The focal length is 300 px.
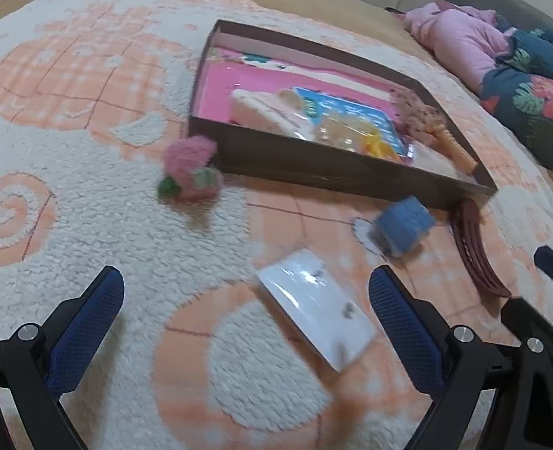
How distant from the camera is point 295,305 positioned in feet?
0.463

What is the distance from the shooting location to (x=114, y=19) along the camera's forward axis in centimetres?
30.9

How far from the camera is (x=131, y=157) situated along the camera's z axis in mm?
179

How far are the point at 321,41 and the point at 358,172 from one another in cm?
35.4

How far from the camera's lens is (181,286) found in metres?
0.140

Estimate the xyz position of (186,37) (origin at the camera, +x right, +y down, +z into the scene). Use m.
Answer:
(-0.112, -0.238, 0.320)

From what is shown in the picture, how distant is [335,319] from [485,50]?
1038mm

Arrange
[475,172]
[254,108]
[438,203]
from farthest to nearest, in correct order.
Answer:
[475,172] > [438,203] > [254,108]

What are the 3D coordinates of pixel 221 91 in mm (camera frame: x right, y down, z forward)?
(-50, -124, 260)

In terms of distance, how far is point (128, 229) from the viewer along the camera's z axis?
0.483 feet

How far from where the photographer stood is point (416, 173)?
21.5cm

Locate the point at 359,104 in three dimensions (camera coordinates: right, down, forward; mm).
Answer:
(103, -142, 333)

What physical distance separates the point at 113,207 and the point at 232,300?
8.4 centimetres

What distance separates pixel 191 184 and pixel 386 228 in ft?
0.406

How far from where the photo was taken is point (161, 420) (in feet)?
0.331

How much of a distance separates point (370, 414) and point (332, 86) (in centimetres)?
34.5

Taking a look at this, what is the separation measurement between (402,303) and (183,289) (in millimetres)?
98

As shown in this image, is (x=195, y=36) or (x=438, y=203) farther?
(x=195, y=36)

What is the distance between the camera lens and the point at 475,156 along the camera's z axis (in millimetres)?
286

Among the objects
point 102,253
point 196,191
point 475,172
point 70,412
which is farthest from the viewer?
point 475,172

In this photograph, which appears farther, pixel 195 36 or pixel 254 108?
pixel 195 36

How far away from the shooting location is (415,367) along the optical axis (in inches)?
3.04

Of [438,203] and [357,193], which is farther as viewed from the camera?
[438,203]
